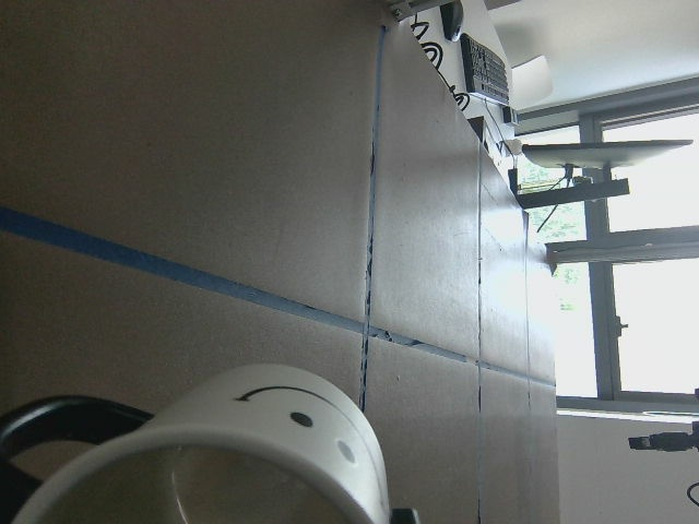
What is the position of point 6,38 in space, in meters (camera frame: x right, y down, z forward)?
(-0.147, -0.097, 0.216)

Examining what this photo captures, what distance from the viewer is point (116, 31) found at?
10.39 inches

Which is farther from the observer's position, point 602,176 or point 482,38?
point 482,38

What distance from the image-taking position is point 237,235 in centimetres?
33.5

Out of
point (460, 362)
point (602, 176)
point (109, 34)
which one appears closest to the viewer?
point (109, 34)

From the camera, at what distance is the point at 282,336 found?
0.369 metres

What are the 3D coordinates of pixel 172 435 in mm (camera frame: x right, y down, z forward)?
(-37, 36, 106)

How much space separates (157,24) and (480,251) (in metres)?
0.663

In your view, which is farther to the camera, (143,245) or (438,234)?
(438,234)

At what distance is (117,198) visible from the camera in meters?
0.259

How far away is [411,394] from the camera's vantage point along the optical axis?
0.564 meters

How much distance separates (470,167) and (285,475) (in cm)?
74.1

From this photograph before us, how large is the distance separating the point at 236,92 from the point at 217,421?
11.08 inches

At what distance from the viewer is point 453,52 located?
1172 mm

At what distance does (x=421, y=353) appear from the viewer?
23.52 inches

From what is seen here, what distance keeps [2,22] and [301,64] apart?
0.237 m

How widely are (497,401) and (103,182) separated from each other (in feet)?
2.594

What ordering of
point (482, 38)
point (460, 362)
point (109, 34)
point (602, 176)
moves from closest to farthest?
point (109, 34), point (460, 362), point (602, 176), point (482, 38)

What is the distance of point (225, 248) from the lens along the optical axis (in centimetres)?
32.4

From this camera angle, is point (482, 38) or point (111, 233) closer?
point (111, 233)

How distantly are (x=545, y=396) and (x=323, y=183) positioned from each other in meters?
1.108

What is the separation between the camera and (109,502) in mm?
129

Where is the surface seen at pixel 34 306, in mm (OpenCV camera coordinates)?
(-136, 18, 219)
